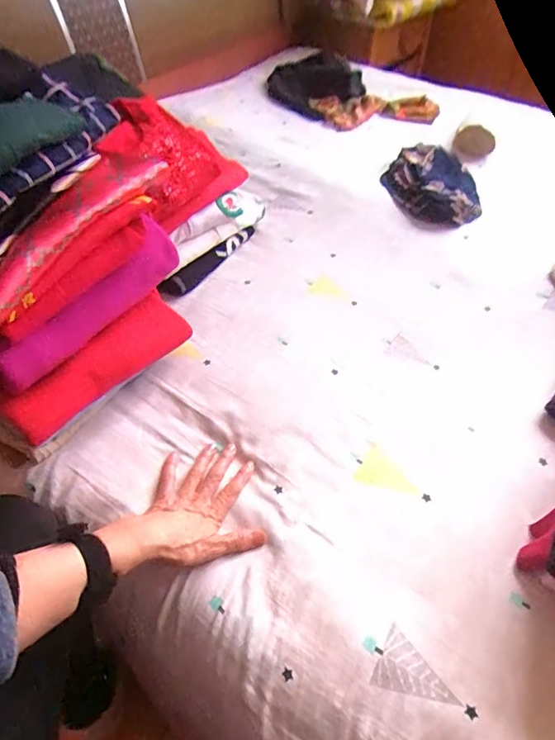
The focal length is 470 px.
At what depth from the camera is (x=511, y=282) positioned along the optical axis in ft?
2.591

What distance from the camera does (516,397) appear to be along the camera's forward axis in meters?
0.663

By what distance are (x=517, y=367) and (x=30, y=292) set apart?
642 mm

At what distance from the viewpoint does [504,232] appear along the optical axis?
34.47 inches

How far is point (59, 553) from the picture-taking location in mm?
393

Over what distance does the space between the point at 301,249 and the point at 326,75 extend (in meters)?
0.681

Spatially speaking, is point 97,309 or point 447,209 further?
point 447,209

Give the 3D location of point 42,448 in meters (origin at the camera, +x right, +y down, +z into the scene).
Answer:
(-0.283, 0.095, 0.572)

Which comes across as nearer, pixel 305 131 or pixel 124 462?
pixel 124 462

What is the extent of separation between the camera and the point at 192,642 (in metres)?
0.469

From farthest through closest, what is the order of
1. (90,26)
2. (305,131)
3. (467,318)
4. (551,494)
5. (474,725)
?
(305,131), (90,26), (467,318), (551,494), (474,725)

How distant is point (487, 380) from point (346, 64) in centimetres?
106.6

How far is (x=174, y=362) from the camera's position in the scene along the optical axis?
2.233 ft

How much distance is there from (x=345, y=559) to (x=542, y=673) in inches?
8.01

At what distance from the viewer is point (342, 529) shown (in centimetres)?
53.9

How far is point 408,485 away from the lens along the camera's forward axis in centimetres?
57.0

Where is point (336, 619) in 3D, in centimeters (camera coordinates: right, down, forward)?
(5.9, 24.7, 47.0)

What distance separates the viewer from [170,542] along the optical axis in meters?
0.465

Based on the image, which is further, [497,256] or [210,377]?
[497,256]

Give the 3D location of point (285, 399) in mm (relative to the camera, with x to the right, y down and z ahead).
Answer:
(11, 41, 655)

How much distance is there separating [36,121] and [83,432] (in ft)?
1.202

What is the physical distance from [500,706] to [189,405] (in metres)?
0.460

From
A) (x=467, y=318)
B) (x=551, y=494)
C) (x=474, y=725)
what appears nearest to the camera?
(x=474, y=725)
